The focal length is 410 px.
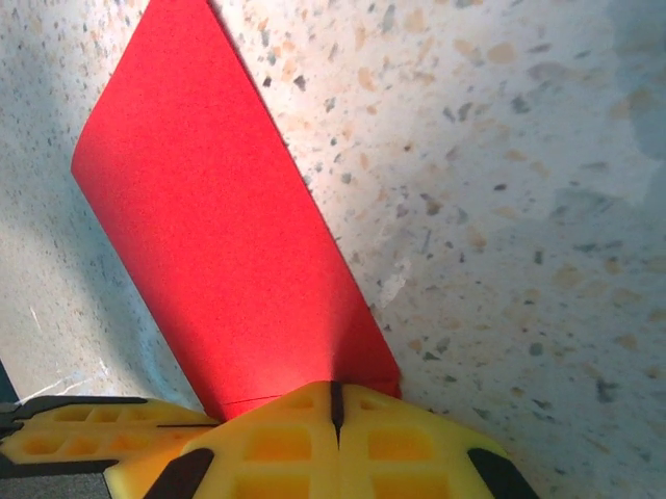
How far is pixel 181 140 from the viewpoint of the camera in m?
0.10

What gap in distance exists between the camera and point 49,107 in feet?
0.49

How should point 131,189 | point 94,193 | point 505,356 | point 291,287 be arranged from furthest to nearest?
point 94,193, point 131,189, point 291,287, point 505,356

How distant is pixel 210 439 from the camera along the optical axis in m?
0.07

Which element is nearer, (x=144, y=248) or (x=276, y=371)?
(x=276, y=371)

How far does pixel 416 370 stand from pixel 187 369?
9.9 centimetres

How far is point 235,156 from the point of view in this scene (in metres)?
0.09

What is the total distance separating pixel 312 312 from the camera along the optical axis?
0.299 ft

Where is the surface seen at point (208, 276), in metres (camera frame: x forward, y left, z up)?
(0.114, 0.035, -0.006)

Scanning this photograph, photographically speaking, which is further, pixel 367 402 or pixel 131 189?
pixel 131 189

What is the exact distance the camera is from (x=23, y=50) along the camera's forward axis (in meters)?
0.15

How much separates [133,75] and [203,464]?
0.316 feet

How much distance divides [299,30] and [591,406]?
0.07 meters

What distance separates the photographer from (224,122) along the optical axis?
0.289ft

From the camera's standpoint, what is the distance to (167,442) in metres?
0.13

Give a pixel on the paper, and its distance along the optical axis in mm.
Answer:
(209, 208), 103 mm

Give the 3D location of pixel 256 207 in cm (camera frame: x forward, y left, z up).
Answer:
(9.1, 1.7, 1.0)

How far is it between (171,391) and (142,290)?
4.7 cm
